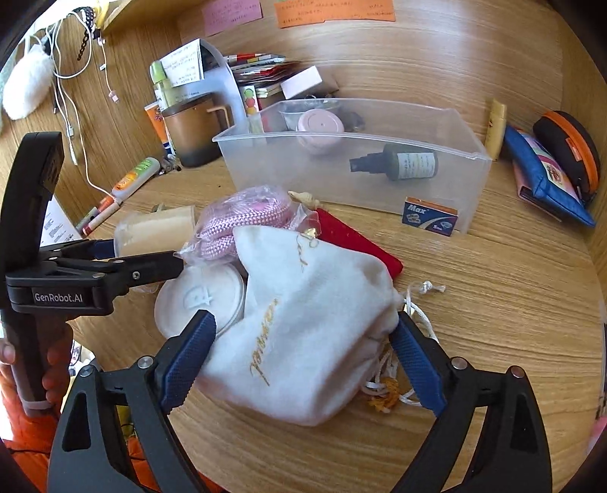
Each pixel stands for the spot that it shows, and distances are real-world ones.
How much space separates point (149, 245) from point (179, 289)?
42 millimetres

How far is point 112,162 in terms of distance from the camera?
0.327 m

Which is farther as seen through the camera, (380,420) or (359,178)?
(359,178)

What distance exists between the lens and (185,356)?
2.85 inches

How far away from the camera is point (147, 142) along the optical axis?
1.266 feet

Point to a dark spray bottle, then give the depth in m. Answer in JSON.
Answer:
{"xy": [401, 165], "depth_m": 0.160}

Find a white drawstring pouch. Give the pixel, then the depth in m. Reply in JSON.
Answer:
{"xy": [303, 333], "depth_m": 0.082}

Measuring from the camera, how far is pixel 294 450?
9.1 cm

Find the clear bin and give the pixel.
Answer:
(380, 185)

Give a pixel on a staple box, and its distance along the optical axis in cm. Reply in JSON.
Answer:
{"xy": [431, 216], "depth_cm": 17.2}

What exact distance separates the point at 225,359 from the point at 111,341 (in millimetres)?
154

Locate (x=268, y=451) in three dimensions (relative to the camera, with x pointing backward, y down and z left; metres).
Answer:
(-0.092, 0.108, 0.017)

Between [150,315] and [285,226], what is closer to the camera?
[285,226]

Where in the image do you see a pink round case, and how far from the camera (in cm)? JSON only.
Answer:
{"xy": [321, 126], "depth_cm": 26.9}

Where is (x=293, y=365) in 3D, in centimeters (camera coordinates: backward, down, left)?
(-7.8, 4.1, 0.2)

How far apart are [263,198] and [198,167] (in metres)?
0.270

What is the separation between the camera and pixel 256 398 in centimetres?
7.5

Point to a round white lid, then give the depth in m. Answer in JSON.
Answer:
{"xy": [201, 299], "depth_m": 0.133}

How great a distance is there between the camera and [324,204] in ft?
0.741

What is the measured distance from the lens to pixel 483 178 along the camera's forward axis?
13.1cm

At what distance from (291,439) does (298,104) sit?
1.247ft

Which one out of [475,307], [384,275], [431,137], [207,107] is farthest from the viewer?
[207,107]

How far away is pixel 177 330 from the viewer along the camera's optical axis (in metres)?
0.119
